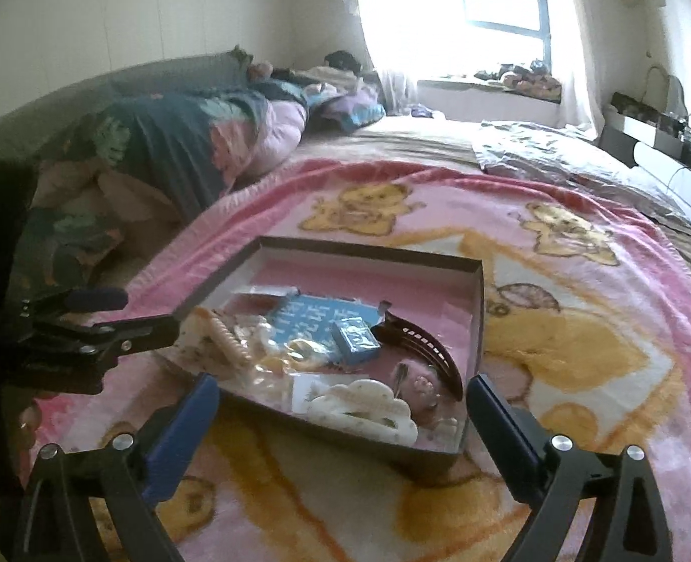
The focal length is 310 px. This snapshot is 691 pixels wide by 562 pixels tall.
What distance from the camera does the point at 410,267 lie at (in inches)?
13.96

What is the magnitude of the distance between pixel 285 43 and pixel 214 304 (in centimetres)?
289.2

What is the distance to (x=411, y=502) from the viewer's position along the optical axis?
16.4 centimetres

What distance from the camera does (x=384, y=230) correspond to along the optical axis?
463 millimetres

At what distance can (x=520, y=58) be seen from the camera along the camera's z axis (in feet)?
6.151

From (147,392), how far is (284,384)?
0.155m

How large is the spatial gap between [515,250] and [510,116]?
2.511 m

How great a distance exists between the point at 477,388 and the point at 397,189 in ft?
1.778

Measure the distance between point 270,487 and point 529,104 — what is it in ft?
9.689

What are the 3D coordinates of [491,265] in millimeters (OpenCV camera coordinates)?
(192, -21, 373)

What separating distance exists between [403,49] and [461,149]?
197.6 cm

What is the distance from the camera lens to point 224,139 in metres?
0.538

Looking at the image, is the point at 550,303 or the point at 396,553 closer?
the point at 396,553

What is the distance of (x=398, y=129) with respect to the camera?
3.945 feet

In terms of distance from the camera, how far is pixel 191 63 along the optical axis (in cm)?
134.3

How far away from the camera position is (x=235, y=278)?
0.384m

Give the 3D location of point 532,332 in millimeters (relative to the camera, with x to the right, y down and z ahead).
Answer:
(194, 52, 274)

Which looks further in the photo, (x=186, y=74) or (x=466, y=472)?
(x=186, y=74)

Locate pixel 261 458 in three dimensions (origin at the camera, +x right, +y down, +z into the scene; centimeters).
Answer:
(-6.3, 13.4, 19.9)

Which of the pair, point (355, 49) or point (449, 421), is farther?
point (355, 49)

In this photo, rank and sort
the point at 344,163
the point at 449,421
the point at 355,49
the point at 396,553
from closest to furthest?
the point at 396,553, the point at 449,421, the point at 344,163, the point at 355,49

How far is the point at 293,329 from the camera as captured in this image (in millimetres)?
308

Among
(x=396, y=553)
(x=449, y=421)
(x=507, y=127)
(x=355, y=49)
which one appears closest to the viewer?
(x=396, y=553)
